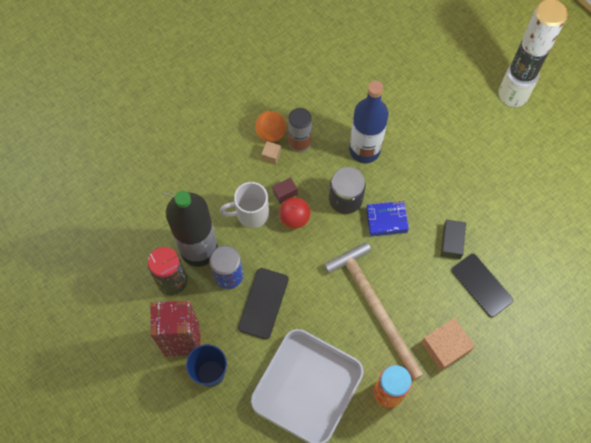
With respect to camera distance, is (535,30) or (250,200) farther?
(250,200)

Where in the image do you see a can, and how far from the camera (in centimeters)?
(299, 129), 198.2 centimeters

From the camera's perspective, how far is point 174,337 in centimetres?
176.3

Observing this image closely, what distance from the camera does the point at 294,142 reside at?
2.053 meters

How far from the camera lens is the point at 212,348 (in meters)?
1.843

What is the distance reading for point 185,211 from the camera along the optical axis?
1.745 m

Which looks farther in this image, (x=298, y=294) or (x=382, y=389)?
(x=298, y=294)

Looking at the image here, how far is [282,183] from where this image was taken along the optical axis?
6.663 feet

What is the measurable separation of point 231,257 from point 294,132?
335mm

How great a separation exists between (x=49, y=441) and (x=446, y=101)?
1.204 metres

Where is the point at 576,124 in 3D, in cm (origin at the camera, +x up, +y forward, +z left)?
(23.6, 212.5, -68.0)

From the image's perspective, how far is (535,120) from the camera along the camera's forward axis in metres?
2.129

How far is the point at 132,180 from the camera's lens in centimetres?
207.4

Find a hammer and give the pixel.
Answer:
(374, 303)

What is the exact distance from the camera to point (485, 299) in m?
1.964

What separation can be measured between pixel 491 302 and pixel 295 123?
1.948 ft

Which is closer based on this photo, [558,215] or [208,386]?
[208,386]

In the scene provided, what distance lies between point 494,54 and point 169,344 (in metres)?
1.078

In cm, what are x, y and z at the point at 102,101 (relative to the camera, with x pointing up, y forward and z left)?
(29.5, 214.8, 47.3)
